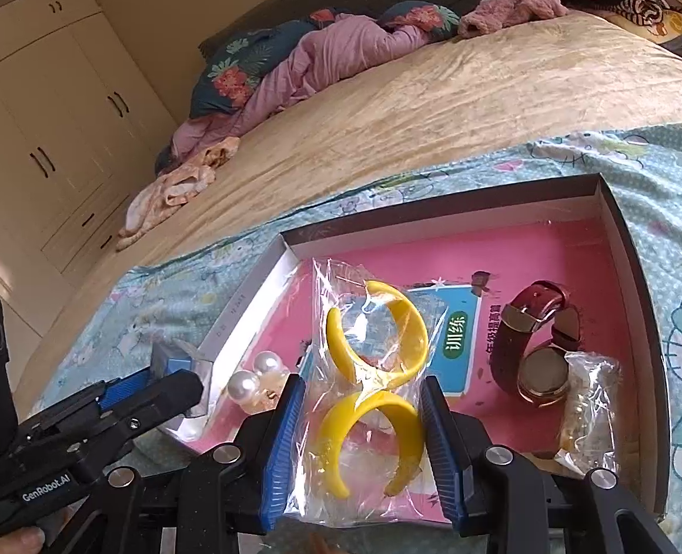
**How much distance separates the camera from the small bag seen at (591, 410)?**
It's 4.6 in away.

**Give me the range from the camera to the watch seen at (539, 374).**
The depth is 6.1 in.

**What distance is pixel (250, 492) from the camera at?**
I'd estimate 2.6 in.

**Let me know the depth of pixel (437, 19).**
43.0 in.

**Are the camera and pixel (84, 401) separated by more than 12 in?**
No.

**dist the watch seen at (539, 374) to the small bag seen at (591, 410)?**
approx 1.6 in

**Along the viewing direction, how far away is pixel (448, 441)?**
3.2 in or so.

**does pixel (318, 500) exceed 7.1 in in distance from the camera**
No.

